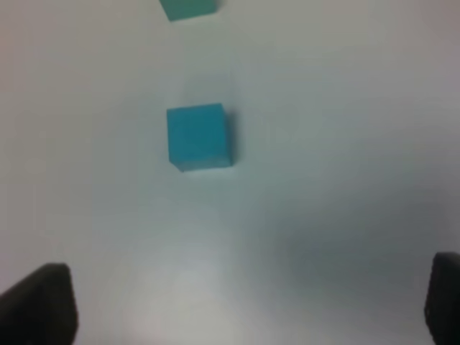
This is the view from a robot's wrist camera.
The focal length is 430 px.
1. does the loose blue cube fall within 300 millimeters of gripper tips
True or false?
True
